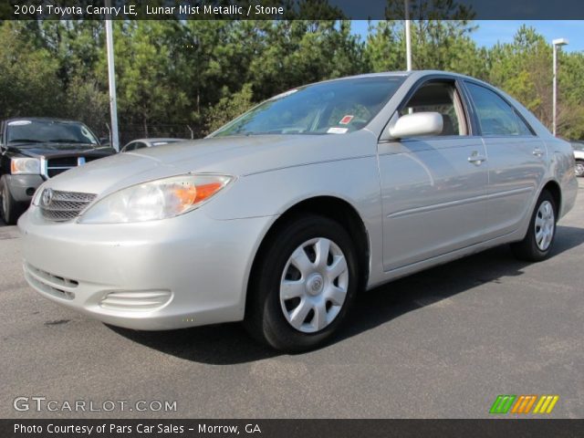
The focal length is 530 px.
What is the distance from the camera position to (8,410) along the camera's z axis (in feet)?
7.74

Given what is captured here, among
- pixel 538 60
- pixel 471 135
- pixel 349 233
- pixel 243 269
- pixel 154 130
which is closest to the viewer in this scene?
pixel 243 269

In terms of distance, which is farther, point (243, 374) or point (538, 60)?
point (538, 60)

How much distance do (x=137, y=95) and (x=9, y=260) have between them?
1696cm

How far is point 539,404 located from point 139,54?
20716 millimetres

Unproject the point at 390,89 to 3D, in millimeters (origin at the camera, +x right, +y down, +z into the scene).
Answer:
(668, -880, 3635)

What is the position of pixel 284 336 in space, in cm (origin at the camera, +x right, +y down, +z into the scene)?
(-4, 62, 280)

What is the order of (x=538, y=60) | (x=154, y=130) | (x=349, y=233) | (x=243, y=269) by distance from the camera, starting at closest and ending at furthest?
(x=243, y=269)
(x=349, y=233)
(x=154, y=130)
(x=538, y=60)

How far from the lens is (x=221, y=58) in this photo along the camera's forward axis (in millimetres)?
23359

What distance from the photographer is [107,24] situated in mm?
15359

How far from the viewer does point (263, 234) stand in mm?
2617

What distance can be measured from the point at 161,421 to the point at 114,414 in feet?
0.72

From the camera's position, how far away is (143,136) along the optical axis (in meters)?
21.3

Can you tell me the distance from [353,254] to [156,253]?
3.95 ft

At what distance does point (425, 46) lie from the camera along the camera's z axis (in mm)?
26406

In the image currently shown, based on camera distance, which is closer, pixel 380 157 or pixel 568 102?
pixel 380 157

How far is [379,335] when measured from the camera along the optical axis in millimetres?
3217

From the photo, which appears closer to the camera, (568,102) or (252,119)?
(252,119)

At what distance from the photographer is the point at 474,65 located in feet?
95.8

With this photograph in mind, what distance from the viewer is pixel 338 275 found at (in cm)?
303

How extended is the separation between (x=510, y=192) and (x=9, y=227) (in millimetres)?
6443

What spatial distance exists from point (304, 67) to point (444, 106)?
70.8ft

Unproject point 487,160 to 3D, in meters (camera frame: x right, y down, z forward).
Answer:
(1.49, -0.45, 4.05)
